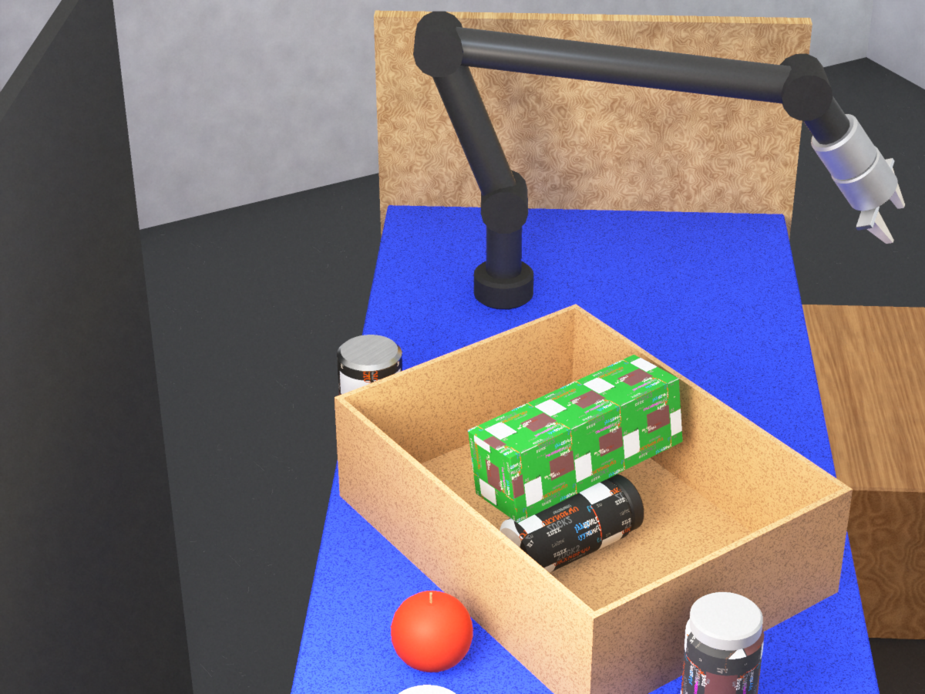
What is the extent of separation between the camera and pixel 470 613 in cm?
164.3

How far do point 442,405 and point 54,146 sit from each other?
541 mm

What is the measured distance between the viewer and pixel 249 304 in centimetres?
395.2

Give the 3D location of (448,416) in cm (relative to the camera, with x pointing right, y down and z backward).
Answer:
(-1.5, 7.2, -183.5)

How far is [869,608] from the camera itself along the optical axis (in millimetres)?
2977

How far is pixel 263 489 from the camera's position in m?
3.377

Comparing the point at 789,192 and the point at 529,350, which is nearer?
the point at 529,350

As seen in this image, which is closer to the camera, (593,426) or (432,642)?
(432,642)

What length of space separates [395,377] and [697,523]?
0.331 meters

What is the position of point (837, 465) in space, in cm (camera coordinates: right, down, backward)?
(61.0, 19.2, -289.9)

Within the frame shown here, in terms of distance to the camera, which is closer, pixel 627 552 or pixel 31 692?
pixel 627 552

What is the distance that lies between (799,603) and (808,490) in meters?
0.104

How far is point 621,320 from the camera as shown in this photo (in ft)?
6.839

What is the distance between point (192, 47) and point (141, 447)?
6.056 feet

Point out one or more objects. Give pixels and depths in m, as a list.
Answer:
- box (575, 437): 1.663 m

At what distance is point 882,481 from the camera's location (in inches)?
112.65

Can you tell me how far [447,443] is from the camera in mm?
1852

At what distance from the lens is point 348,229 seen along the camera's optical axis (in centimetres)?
424.1
